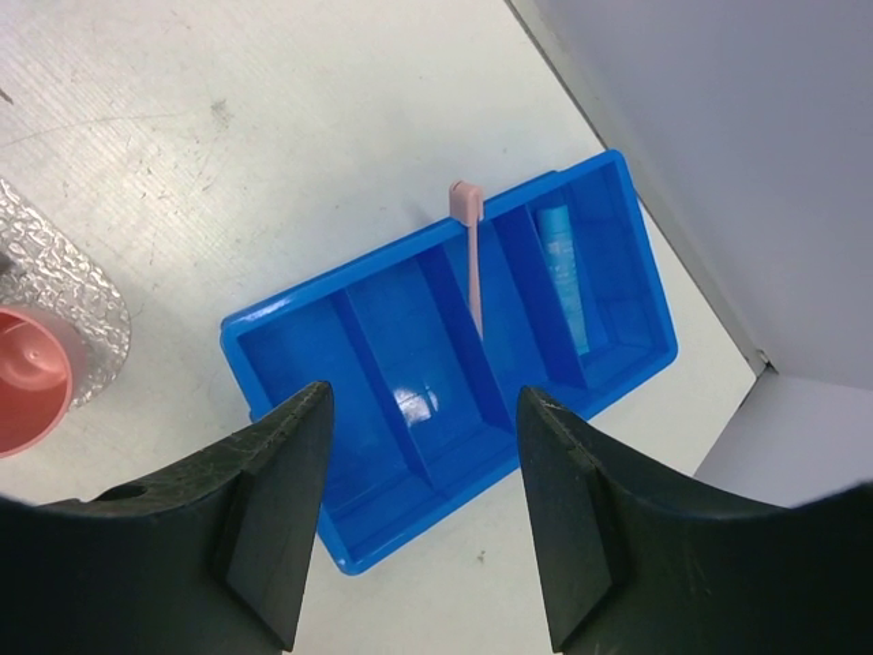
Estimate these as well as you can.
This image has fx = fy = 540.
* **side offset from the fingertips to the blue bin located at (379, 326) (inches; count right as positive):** -1.7
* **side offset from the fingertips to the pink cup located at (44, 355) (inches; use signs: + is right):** -10.1
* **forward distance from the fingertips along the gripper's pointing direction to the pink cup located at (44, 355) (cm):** 13.2
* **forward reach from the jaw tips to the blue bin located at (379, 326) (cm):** 21.0
